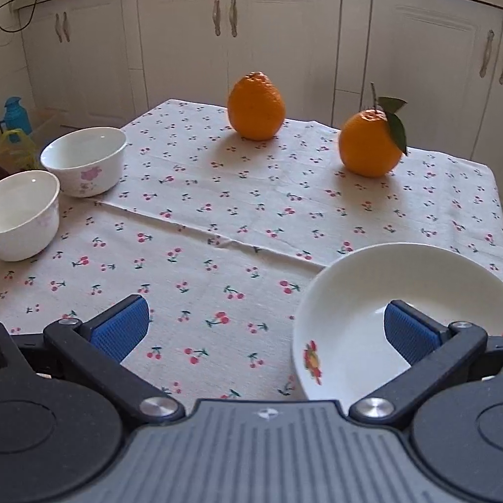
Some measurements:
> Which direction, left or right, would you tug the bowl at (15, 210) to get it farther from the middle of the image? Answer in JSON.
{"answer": "left"}
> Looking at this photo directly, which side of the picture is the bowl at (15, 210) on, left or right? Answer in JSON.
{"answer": "left"}
